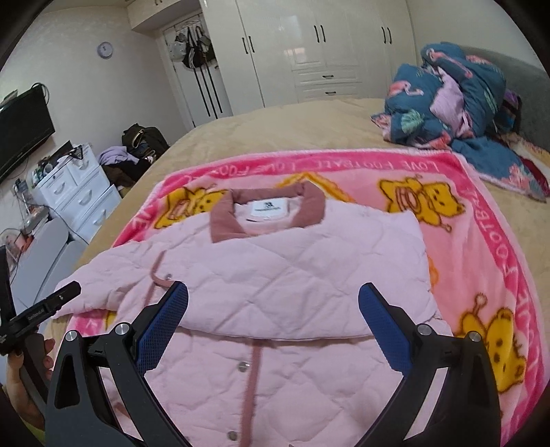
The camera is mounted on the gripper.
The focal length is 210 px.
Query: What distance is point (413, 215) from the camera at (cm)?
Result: ~31.1 centimetres
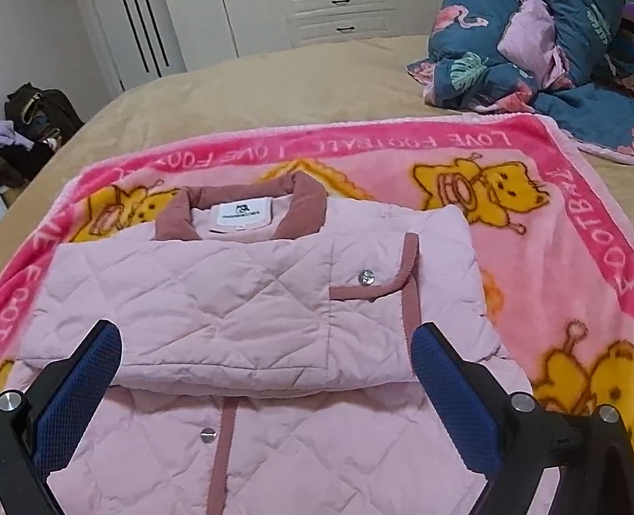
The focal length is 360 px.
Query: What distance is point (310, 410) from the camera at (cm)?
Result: ~28.3 centimetres
